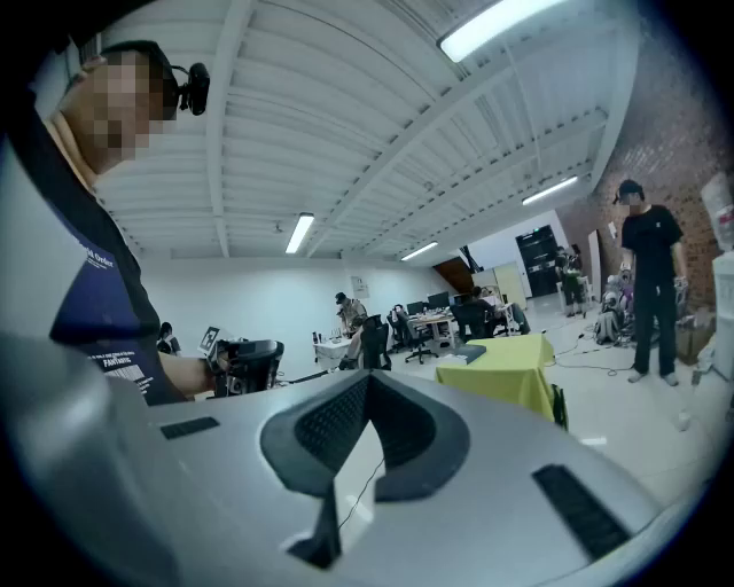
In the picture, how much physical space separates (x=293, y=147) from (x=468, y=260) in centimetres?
706.8

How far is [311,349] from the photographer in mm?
3581

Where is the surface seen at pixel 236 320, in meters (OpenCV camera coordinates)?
(-2.557, 0.591, 2.874)

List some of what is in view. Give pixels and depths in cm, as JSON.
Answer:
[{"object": "table", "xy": [510, 367], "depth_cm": 71.2}]

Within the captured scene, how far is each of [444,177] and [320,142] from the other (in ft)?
6.323

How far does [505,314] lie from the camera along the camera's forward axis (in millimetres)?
2899

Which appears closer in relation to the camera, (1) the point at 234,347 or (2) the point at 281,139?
(1) the point at 234,347

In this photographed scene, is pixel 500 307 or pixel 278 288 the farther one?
pixel 278 288

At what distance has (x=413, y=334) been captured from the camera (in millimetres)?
3395

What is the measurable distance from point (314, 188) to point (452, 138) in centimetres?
194.5

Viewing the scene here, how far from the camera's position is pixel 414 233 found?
443.0cm

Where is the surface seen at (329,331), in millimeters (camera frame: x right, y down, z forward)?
(-899, 971, 3903)

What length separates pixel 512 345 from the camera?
0.970 m

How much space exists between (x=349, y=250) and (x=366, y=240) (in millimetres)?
644

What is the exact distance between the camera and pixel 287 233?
125.36 inches

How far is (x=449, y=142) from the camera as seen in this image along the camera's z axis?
1677 millimetres

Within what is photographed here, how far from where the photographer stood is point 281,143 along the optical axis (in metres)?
1.390

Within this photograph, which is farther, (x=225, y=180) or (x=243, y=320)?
(x=243, y=320)
